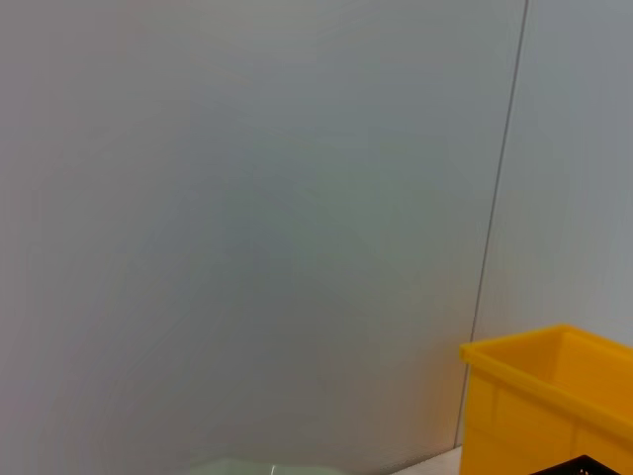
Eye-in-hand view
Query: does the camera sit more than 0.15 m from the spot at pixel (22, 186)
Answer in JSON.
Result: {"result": true}
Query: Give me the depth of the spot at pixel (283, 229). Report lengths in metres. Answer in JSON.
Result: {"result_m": 0.380}
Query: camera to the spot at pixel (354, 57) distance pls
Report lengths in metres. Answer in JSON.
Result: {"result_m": 0.379}
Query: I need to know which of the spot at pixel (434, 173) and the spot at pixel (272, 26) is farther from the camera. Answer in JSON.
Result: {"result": "spot at pixel (434, 173)"}
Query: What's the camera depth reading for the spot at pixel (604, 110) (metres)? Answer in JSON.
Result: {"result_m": 0.573}
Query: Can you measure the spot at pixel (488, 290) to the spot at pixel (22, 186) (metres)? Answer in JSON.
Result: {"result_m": 0.380}
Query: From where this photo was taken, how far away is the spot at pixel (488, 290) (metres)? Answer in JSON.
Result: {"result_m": 0.524}
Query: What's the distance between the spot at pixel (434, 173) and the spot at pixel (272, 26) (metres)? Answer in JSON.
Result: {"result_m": 0.172}
